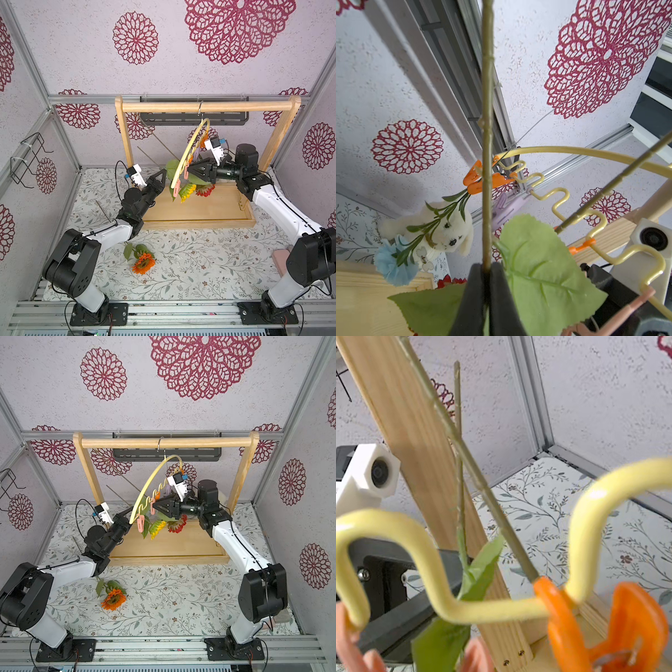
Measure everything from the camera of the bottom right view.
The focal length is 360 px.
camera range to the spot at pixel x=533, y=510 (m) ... 0.701
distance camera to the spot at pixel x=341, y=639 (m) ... 0.081
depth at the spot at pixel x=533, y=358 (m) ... 0.760
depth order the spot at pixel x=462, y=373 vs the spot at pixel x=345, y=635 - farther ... spot at pixel x=462, y=373
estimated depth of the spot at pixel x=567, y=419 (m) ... 0.786
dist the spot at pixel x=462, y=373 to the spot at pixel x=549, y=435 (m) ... 0.242
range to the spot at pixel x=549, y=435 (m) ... 0.860
